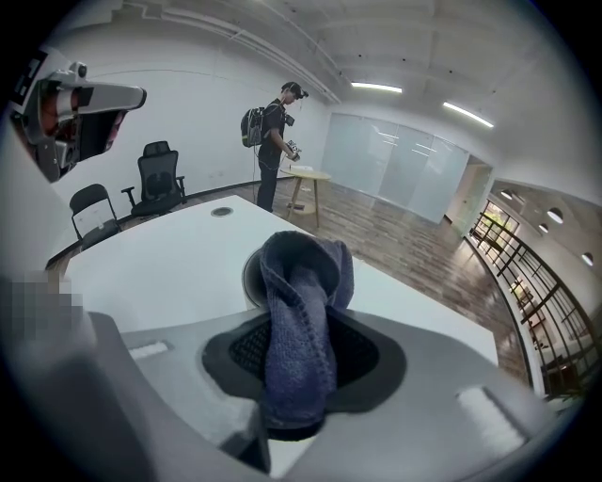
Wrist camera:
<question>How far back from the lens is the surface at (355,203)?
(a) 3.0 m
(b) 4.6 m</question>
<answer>(a)</answer>
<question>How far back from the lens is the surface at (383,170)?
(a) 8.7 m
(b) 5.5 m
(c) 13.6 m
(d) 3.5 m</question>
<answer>(d)</answer>
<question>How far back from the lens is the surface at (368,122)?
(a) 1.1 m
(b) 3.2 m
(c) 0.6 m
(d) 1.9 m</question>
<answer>(b)</answer>
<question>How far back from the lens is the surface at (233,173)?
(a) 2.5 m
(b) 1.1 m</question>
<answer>(a)</answer>
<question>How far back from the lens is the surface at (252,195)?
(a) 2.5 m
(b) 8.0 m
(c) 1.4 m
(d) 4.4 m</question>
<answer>(a)</answer>
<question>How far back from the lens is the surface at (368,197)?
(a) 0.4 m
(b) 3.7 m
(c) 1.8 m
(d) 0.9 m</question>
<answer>(b)</answer>
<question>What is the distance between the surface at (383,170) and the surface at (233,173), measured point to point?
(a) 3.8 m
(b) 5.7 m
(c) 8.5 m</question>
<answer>(a)</answer>
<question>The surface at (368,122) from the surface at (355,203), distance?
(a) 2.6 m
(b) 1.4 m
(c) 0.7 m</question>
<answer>(a)</answer>
